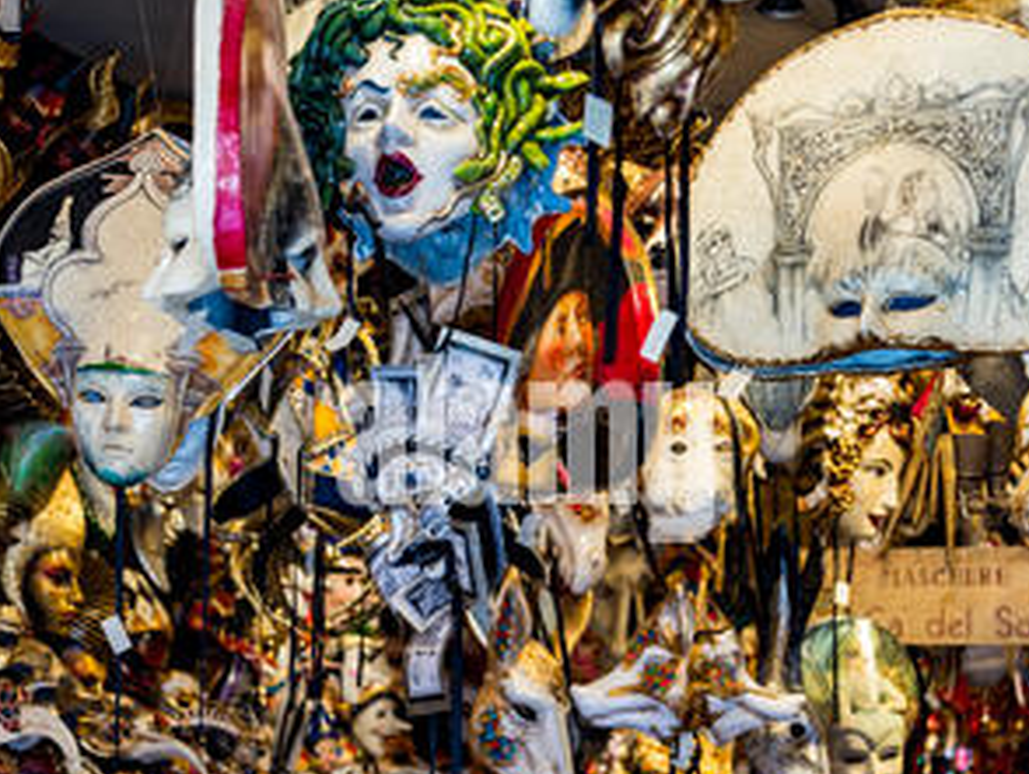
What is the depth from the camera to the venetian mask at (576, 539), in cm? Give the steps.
Edges: (576, 495), (576, 595)
Actual span across the line of sight ≈ 16.8 cm
Apparent span = 595 - 495 = 100 px
Focal length ≈ 1990 px
Distance from the camera = focal length × actual span / apparent span = 1990 × 16.8 / 100 = 334.3 cm
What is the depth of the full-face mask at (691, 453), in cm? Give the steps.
Edges: (712, 382), (683, 545)
Actual span across the line of sight ≈ 27.6 cm
Apparent span = √((712 - 683)² + (545 - 382)²) = 166 px
Distance from the camera = focal length × actual span / apparent span = 1990 × 27.6 / 166 = 330.9 cm
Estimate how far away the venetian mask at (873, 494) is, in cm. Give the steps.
Edges: (887, 428), (862, 547)
Actual span across the line of sight ≈ 20.5 cm
Apparent span = √((887 - 862)² + (547 - 428)²) = 122 px
Distance from the camera = focal length × actual span / apparent span = 1990 × 20.5 / 122 = 334.4 cm
